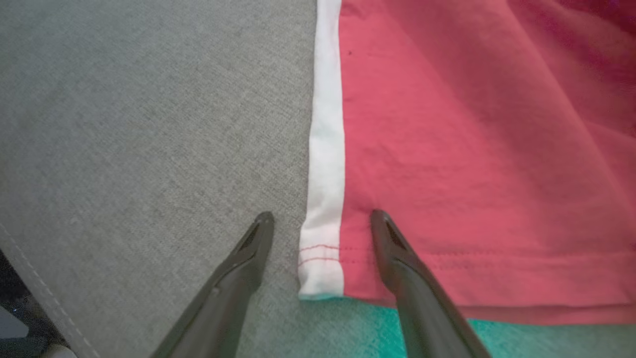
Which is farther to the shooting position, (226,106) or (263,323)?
(226,106)

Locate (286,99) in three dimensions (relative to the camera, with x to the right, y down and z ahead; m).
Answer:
(-0.017, -0.053, 0.132)

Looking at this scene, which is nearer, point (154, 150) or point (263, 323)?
point (263, 323)

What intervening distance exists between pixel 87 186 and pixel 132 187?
0.079ft

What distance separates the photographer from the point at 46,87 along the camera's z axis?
13.7 cm

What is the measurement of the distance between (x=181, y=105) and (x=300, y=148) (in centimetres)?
6.9

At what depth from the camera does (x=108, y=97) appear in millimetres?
130

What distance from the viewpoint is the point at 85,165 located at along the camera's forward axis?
119mm

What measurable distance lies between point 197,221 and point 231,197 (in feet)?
0.059

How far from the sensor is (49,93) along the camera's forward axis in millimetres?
135

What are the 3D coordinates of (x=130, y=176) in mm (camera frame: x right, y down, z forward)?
(-91, -11, 116)

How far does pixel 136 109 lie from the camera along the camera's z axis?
12.9 cm

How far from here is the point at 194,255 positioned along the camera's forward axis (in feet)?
0.340

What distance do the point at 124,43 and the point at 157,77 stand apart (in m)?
0.040

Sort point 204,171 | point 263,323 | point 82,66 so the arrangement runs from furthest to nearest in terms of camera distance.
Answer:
point 82,66 → point 204,171 → point 263,323

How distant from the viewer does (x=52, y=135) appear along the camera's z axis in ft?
0.415

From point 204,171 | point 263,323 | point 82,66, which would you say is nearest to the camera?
point 263,323

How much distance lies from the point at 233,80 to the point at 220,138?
0.038m

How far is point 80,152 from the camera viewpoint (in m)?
0.120

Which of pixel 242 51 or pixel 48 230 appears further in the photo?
pixel 242 51

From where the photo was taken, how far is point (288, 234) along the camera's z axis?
11.0 centimetres

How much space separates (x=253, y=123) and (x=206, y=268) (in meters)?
0.073

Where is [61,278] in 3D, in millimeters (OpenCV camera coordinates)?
(-113, 35, 103)
